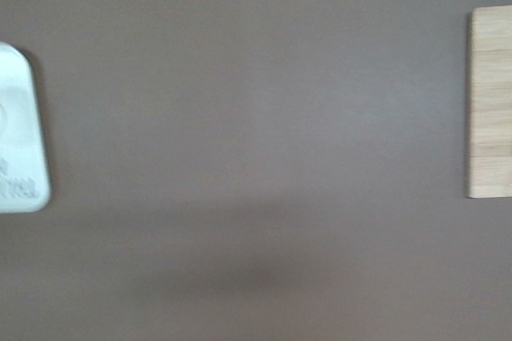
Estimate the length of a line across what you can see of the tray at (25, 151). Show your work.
Physical size ≈ 22.2 cm
Edge pixels: (14, 48), (14, 211)
Apparent size = 211 − 48 = 163 px
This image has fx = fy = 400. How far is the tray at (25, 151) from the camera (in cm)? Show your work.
Distance = focal length × physical size ÷ apparent size = 400 × 22.2 ÷ 163 = 54.5 cm
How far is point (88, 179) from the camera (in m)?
0.560
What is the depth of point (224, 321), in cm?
59.2
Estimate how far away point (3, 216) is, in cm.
57.5
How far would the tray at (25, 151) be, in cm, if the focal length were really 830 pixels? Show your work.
Distance = focal length × physical size ÷ apparent size = 830 × 22.2 ÷ 163 = 113.0 cm
